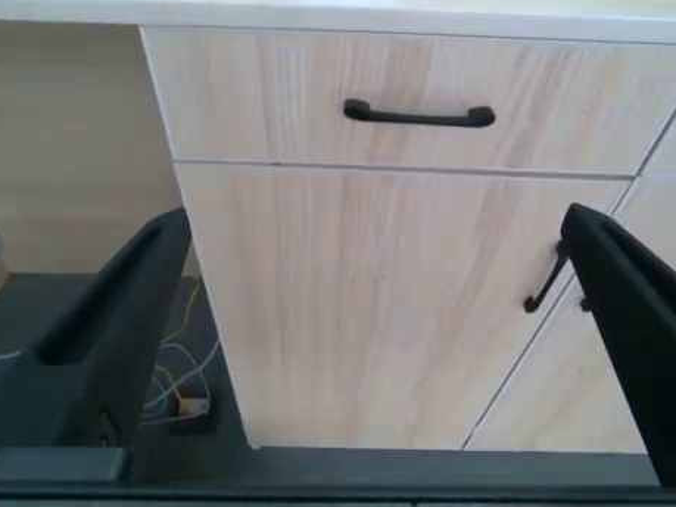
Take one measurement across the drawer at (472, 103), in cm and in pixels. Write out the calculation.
Actual span ≈ 39.3 cm
Opposite edges: (157, 92), (671, 111)
Span in pixels = sqrt((671 - 157)^2 + (111 - 92)^2) = 514 px
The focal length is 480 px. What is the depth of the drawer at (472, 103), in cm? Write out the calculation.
Distance from the camera = focal length * actual span / span in pixels = 480 * 39.3 / 514 = 36.7 cm
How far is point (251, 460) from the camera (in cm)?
111.7
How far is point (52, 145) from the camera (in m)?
1.046
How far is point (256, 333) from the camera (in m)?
0.640
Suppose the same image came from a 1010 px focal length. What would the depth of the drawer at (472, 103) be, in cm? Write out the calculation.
Distance from the camera = focal length * actual span / span in pixels = 1010 * 39.3 / 514 = 77.2 cm
